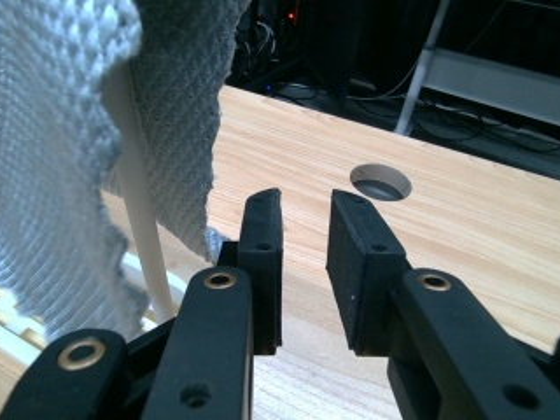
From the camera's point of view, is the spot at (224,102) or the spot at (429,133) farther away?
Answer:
The spot at (429,133).
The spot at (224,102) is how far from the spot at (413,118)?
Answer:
5.1ft.
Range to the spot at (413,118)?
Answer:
5.7ft.
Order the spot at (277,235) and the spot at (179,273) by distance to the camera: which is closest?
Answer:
The spot at (277,235).
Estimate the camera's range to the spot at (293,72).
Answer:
6.2ft.
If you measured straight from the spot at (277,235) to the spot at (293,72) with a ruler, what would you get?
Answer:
6.3ft.
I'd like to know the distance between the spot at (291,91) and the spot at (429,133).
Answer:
2.2ft.
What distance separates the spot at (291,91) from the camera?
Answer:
6.1ft.
